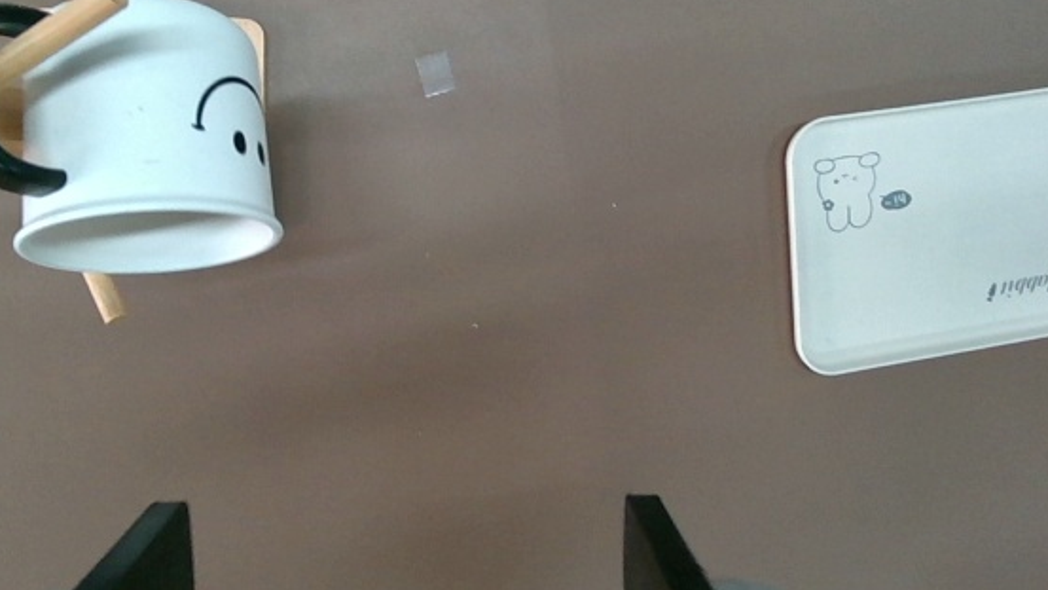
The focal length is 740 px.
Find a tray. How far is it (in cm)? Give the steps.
Location: (921, 205)
Edges: (912, 106), (944, 352)
Size in pixels = sqrt((944 - 912)^2 + (352 - 106)^2) = 248 px
Actual size ≈ 21.9 cm
Depth = focal length * actual size / size in pixels = 740 * 21.9 / 248 = 65.3 cm
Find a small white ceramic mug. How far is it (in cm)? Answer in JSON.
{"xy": [143, 116], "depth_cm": 25.0}
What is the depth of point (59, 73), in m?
0.249
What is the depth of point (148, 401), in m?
0.558
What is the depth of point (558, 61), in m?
0.565
